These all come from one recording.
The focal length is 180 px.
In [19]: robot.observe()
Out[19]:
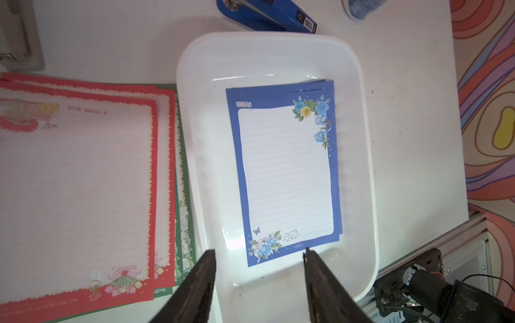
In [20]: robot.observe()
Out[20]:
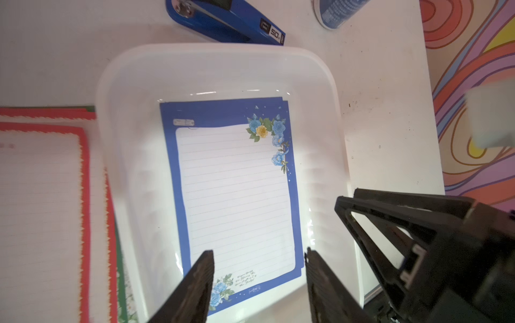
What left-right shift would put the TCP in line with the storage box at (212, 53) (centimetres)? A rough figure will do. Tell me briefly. Approximately 4 cm left.
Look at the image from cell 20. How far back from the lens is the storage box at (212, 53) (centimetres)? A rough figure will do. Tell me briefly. Somewhere near 17 cm.
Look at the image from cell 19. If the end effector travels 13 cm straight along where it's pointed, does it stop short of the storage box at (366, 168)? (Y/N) Y
